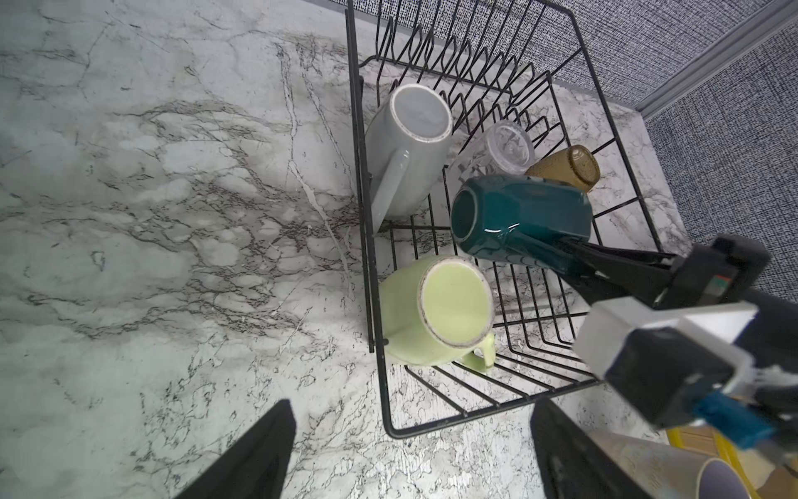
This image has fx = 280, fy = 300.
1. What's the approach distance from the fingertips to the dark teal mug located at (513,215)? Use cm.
13.1 cm forward.
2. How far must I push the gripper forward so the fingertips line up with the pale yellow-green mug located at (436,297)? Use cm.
Roughly 7.7 cm.
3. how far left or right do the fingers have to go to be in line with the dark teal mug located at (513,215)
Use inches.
My estimate is 3.0 in to the right.
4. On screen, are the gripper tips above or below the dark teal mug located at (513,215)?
In the photo, the gripper tips are below the dark teal mug located at (513,215).
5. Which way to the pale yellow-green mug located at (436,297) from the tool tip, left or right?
From what I can see, right.
